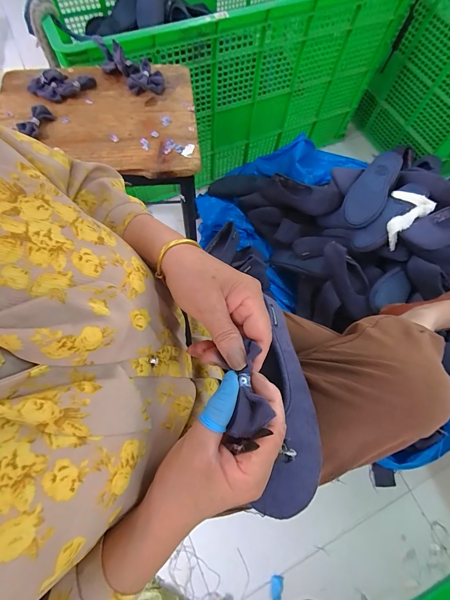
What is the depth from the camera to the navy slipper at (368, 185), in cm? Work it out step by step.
Opposite edges: (396, 151), (352, 227)
Actual size across the line of sight ≈ 25.1 cm
Apparent size = √((396 - 352)² + (227 - 151)²) = 88 px
Focal length ≈ 290 px
Depth = focal length × actual size / apparent size = 290 × 25.1 / 88 = 82.7 cm
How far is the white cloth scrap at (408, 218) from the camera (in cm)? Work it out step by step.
Opposite edges: (435, 202), (389, 249)
Actual size across the line of sight ≈ 17.9 cm
Apparent size = √((435 - 389)² + (249 - 202)²) = 66 px
Depth = focal length × actual size / apparent size = 290 × 17.9 / 66 = 78.7 cm
